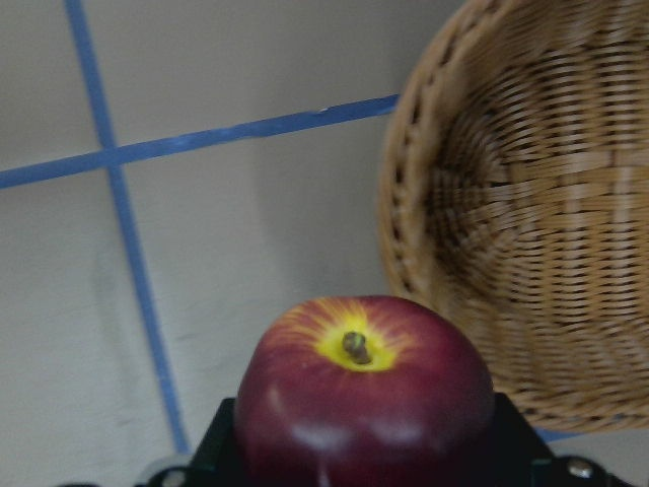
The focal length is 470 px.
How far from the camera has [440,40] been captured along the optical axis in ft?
0.683

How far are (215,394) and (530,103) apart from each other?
0.265 meters

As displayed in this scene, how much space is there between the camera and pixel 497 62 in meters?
0.249

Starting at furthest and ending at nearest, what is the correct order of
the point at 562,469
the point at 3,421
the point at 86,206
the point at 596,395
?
the point at 3,421, the point at 86,206, the point at 596,395, the point at 562,469

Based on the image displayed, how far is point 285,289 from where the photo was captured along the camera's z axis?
0.302 m

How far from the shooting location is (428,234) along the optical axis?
28.0cm

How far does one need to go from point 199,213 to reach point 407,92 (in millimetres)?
147

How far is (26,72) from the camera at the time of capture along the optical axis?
0.892 ft

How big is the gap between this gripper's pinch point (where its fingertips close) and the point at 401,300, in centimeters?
4.4

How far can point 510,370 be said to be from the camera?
0.833 feet

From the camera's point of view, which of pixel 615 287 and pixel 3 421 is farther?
pixel 3 421

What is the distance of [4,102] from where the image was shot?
0.901ft

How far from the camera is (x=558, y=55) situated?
0.863 ft

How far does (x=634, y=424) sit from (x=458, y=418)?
190mm

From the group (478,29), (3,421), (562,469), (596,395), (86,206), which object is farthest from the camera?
(3,421)

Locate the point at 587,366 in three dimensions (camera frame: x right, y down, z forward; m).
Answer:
(0.147, 0.070, 0.265)

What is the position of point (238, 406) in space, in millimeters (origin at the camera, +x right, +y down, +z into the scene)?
(-23, 43, 126)

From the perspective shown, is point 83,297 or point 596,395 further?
point 83,297

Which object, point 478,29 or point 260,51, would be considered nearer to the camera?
point 478,29

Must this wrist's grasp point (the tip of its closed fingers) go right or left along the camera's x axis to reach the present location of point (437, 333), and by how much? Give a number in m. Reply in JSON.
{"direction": "right", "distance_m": 0.019}

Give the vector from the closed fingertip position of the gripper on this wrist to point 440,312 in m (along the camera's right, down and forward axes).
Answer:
(0.050, -0.020, 0.096)

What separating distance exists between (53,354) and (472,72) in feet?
0.996

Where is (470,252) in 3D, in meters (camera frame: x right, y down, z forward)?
(0.086, 0.005, 0.284)

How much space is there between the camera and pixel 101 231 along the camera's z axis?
0.954 ft

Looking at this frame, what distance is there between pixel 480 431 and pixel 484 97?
0.200 m

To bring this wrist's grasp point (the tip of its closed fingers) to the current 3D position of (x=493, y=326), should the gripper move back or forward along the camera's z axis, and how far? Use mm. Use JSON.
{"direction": "forward", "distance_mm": 120}
